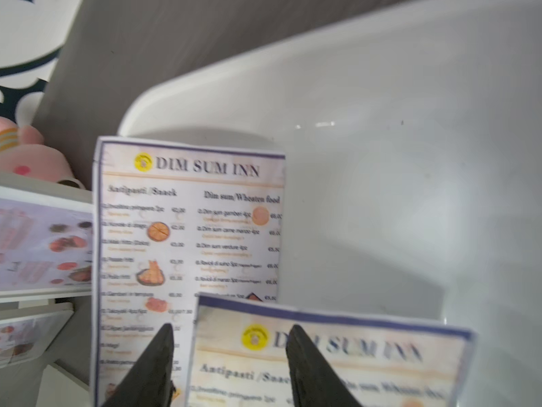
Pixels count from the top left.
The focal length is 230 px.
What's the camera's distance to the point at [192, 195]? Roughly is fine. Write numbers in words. Six inches.
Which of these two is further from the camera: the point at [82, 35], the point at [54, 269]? The point at [82, 35].
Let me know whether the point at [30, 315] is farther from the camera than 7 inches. Yes.
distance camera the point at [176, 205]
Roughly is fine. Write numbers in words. Six inches.
